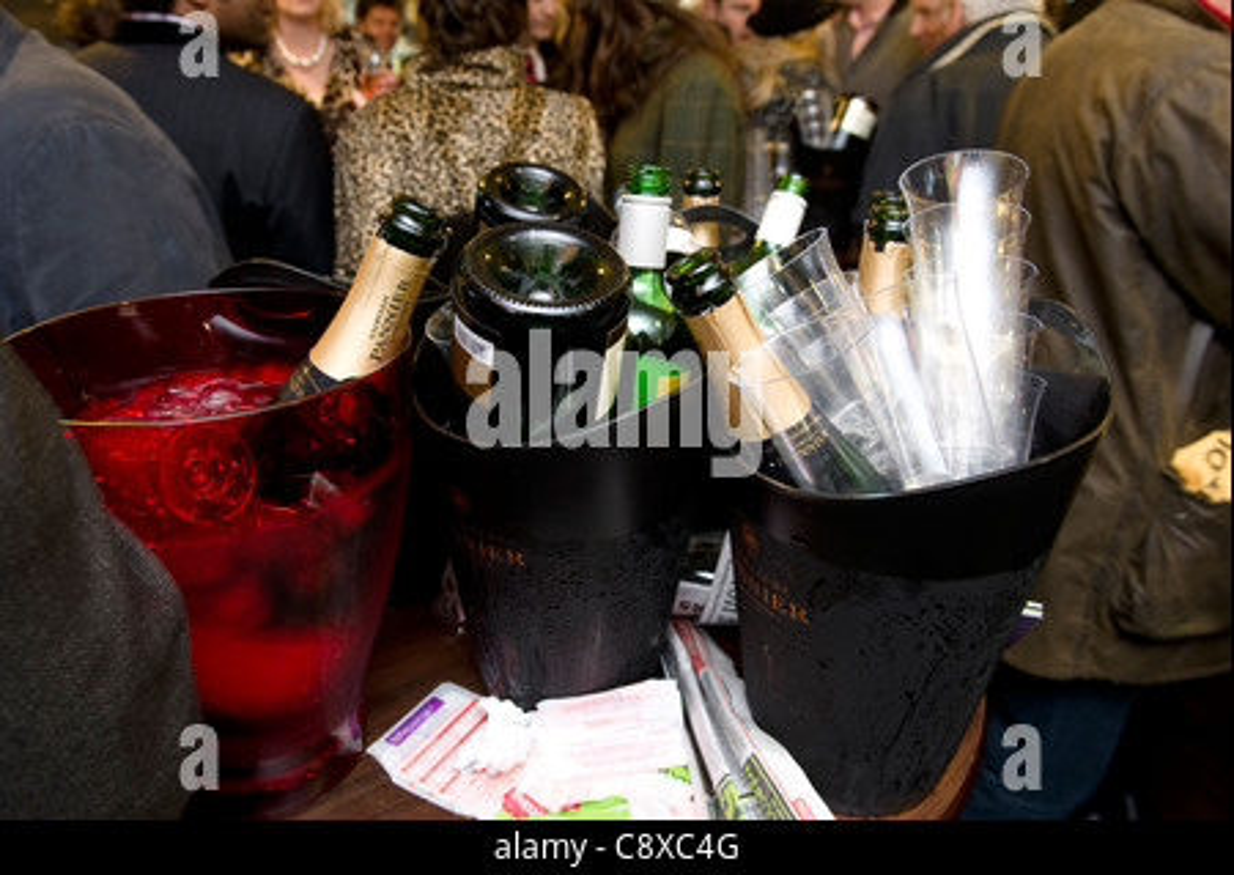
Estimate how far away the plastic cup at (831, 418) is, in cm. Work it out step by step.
Endpoints: (819, 315), (863, 495)
True size ≈ 12.6 cm
Size in pixels = √((863 - 819)² + (495 - 315)²) = 185 px
Focal length ≈ 810 px
Depth = focal length × true size / size in pixels = 810 × 12.6 / 185 = 55.2 cm
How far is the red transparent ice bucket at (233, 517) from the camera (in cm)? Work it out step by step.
Endpoints: (96, 307), (320, 793)
True size ≈ 36.7 cm
Size in pixels = √((320 - 96)² + (793 - 307)²) = 535 px
Depth = focal length × true size / size in pixels = 810 × 36.7 / 535 = 55.6 cm
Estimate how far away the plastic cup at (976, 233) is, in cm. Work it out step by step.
Endpoints: (909, 240), (1026, 233)
True size ≈ 8.8 cm
Size in pixels = √((1026 - 909)² + (240 - 233)²) = 117 px
Depth = focal length × true size / size in pixels = 810 × 8.8 / 117 = 60.9 cm
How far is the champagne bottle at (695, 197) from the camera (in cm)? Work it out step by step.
Endpoints: (703, 167), (698, 244)
True size ≈ 7.8 cm
Size in pixels = √((703 - 698)² + (244 - 167)²) = 77 px
Depth = focal length × true size / size in pixels = 810 × 7.8 / 77 = 82.1 cm
